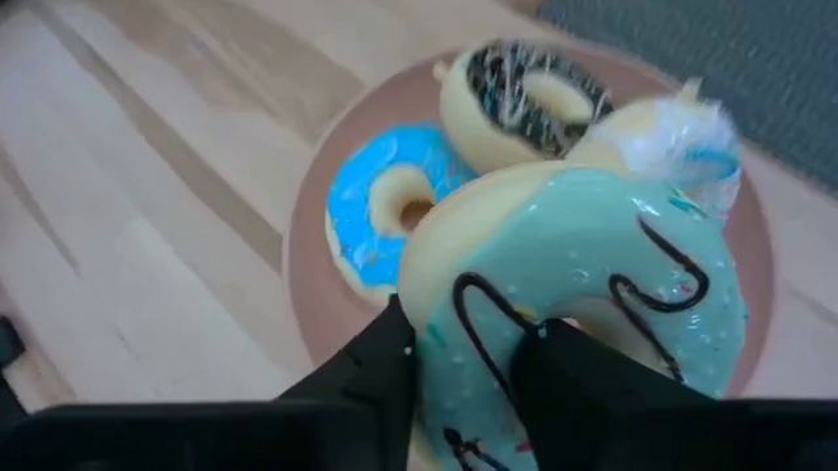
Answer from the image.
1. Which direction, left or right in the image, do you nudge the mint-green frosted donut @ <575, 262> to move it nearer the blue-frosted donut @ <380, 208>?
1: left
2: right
1
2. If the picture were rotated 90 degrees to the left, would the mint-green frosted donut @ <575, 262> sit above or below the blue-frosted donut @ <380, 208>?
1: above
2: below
1
